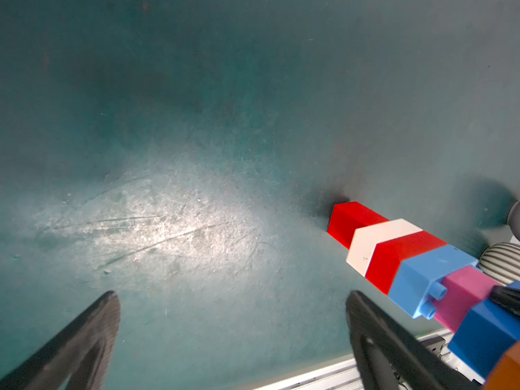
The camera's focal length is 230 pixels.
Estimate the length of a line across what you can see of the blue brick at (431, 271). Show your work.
Actual size ≈ 6.1 cm
Edges: (402, 308), (453, 246)
Size in the image = √((453 - 402)² + (308 - 246)²) = 80 px
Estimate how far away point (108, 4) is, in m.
0.118
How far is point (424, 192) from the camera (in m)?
0.295
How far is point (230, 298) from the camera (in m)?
0.204
